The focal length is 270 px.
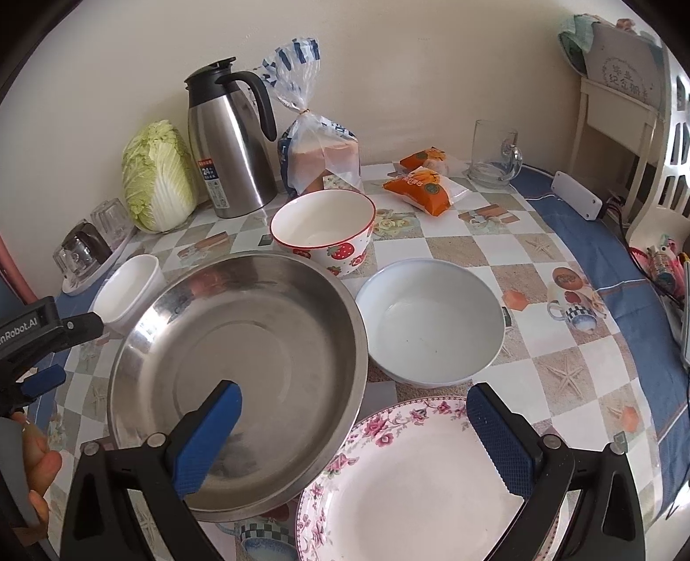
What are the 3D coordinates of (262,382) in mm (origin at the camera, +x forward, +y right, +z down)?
(190, -64, 77)

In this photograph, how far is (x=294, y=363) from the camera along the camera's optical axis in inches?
7.81

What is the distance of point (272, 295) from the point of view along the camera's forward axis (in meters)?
0.25

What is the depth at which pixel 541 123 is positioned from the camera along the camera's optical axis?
16.58 inches

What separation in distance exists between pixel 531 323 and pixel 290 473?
0.831 feet

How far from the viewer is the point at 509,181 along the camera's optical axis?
1.420ft

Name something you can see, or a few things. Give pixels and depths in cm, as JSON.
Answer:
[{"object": "pale blue bowl", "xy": [431, 319], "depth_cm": 22.7}, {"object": "strawberry bowl", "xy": [323, 231], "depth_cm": 34.9}, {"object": "thermos jug", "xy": [228, 143], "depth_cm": 35.6}, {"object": "patterned worktop", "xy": [545, 257], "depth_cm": 28.5}, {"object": "floral plate", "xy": [413, 486], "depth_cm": 14.4}, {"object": "cabbage", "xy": [158, 178], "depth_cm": 35.5}]

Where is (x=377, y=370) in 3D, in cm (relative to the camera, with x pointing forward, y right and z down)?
(21.7, 2.7, 7.5)

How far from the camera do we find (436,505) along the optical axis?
0.429 ft

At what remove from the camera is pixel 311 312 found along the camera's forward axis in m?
0.22

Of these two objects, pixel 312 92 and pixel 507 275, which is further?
pixel 312 92

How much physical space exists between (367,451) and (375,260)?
209 mm

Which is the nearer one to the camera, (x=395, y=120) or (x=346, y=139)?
(x=346, y=139)

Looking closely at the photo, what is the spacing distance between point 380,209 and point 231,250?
0.732 feet

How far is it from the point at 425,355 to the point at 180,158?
0.49m

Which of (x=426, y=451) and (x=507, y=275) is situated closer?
(x=426, y=451)

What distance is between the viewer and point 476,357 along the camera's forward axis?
17.3 centimetres

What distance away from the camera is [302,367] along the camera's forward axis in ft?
0.64
